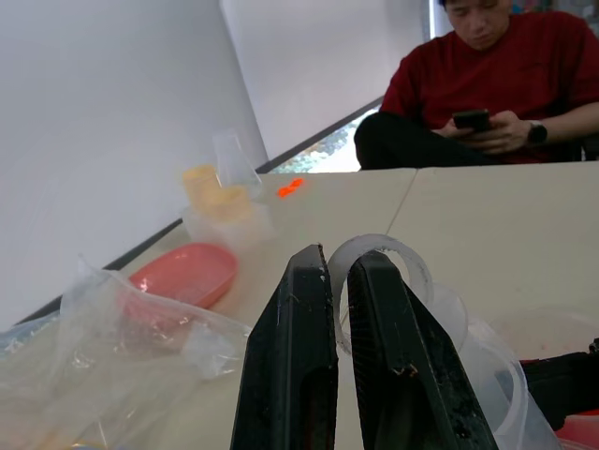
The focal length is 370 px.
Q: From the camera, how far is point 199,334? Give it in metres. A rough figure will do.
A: approx. 0.33 m
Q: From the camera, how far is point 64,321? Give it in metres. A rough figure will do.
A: approx. 0.34 m
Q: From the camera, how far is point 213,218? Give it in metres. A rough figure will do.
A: approx. 0.49 m
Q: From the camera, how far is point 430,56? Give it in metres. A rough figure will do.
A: approx. 1.06 m
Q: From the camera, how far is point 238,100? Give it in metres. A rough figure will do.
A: approx. 0.95 m
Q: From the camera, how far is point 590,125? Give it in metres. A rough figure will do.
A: approx. 0.89 m
